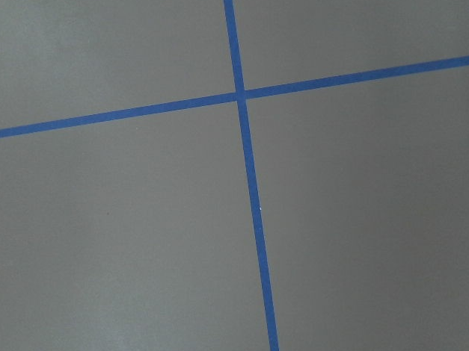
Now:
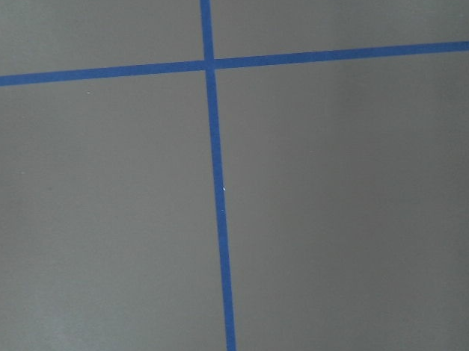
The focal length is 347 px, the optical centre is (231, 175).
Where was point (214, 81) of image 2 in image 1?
[246, 110]
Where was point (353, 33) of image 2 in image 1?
[375, 55]
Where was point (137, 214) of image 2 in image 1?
[183, 234]
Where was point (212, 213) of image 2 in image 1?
[250, 231]
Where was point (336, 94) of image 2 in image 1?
[362, 113]
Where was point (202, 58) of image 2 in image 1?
[233, 90]
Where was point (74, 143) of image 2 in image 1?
[126, 174]
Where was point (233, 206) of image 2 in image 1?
[270, 224]
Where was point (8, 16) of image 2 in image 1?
[68, 68]
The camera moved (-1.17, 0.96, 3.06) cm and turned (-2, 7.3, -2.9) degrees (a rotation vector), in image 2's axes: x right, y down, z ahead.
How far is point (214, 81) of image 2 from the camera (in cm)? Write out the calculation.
Same point in image 1: (246, 110)
Lens distortion: small
With the camera's turn undone = (246, 110) rotated by (2, -7.3, 2.9) degrees = (205, 97)
Shift in y = 97 − 81 = 16 px
Pixels from centre = 97 − 175 = -78 px
Depth = (focal length × move down − pixels from centre × move ahead) / shift = (347 × 0.96 − (-78) × 3.06) / 16 = (333.12 − (-238.68)) / 16 = 571.8 / 16 = 35.7 cm
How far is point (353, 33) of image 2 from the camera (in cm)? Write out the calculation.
Same point in image 1: (375, 55)
Lens distortion: small
With the camera's turn undone = (375, 55) rotated by (2, -7.3, 2.9) degrees = (333, 53)
Shift in x = 333 − 353 = -20 px
Pixels from centre = 333 − 231 = 102 px
Depth = (focal length × move right − pixels from centre × move ahead) / shift = (347 × (-1.17) − 102 × 3.06) / (-20) = (-405.99 − 312.12) / (-20) = -718.11 / (-20) = 35.9 cm
